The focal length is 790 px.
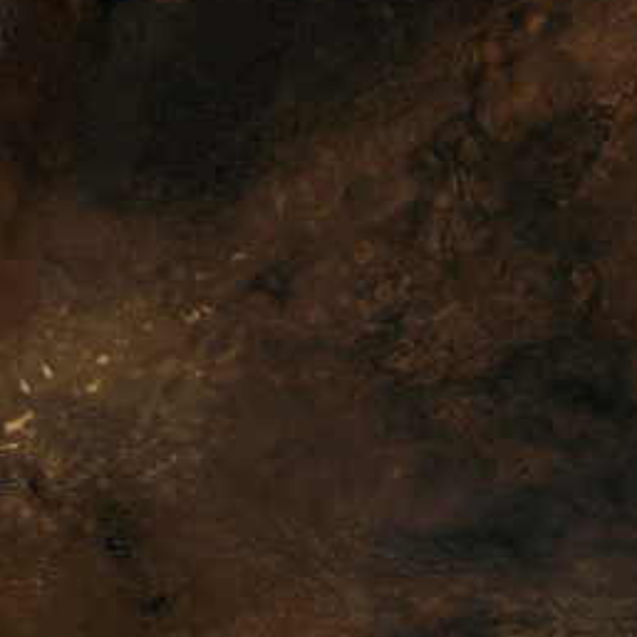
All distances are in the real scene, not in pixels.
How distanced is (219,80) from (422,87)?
5.44 feet

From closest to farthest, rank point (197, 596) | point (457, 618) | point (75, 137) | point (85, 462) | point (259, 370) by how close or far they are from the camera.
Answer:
point (197, 596) < point (75, 137) < point (457, 618) < point (85, 462) < point (259, 370)

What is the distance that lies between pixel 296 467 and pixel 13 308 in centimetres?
248

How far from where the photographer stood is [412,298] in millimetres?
6516

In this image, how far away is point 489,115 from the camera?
601 centimetres

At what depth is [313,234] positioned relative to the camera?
649cm

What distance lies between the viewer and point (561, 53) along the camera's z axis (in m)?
5.82

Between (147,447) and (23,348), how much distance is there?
1.37 meters

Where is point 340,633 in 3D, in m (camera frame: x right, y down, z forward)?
(0.15, 1.99, 4.83)

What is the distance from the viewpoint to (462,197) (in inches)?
245

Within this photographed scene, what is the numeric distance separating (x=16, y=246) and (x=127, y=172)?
1.75m

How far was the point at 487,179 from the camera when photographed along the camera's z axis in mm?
6133

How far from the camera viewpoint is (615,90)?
5986mm

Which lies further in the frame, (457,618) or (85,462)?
(85,462)

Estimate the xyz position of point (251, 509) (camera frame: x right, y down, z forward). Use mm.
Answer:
(-512, 1516, 6202)

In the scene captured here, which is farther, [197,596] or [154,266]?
[154,266]

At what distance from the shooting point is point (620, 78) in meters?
5.94

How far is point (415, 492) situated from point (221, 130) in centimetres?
346

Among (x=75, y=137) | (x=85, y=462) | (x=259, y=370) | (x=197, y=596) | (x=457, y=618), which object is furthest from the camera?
(x=259, y=370)

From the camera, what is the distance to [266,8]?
6549mm

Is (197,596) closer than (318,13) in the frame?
Yes

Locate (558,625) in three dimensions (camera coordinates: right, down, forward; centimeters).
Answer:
(203, 259, 629)

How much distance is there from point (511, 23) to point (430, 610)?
429 cm
